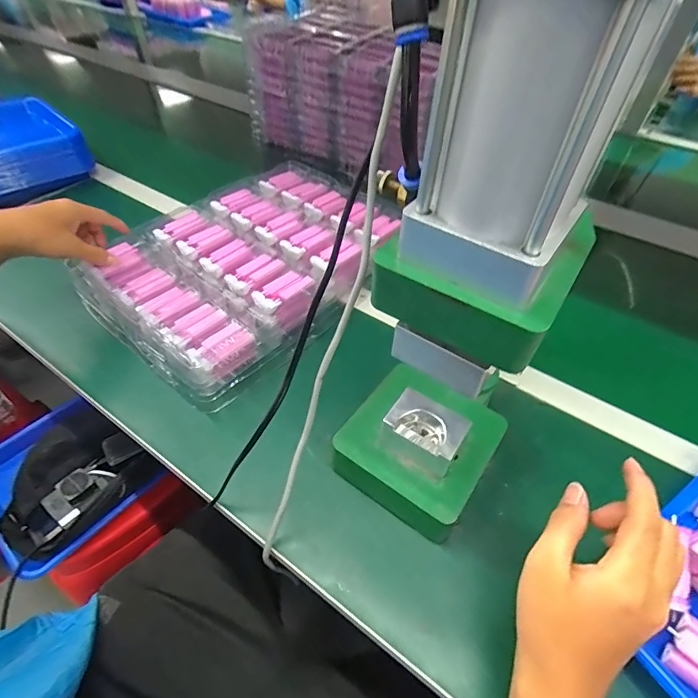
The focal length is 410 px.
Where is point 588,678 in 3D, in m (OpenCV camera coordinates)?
(0.142, 0.196, 0.246)

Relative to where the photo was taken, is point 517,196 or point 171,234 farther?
point 171,234

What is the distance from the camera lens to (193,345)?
1.542 feet

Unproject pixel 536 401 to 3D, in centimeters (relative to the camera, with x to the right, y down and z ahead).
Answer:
(21.8, 6.0, 48.1)

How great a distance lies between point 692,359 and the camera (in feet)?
1.829

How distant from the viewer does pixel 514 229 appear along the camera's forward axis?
0.624 ft

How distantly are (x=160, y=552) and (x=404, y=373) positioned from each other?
0.399 m

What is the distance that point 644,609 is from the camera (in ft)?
0.781

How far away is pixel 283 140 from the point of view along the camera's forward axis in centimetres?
90.1

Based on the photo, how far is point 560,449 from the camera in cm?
44.3

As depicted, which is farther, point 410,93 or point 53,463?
point 53,463

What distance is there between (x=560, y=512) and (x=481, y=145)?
0.817ft

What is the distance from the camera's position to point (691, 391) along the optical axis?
0.569 metres

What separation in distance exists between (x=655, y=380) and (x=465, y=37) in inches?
23.13

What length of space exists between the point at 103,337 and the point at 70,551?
0.317m

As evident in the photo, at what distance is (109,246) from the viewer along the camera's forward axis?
0.578 metres

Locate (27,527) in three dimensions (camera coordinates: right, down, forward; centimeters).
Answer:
(-47.4, 26.3, 61.1)

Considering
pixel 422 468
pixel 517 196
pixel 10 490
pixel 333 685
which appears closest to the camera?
pixel 517 196

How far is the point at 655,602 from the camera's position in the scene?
9.42 inches

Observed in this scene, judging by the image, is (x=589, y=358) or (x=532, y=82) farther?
(x=589, y=358)

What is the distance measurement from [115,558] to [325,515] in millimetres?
476

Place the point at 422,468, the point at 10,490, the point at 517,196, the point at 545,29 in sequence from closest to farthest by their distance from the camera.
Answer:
1. the point at 545,29
2. the point at 517,196
3. the point at 422,468
4. the point at 10,490

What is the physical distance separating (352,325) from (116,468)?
0.443m
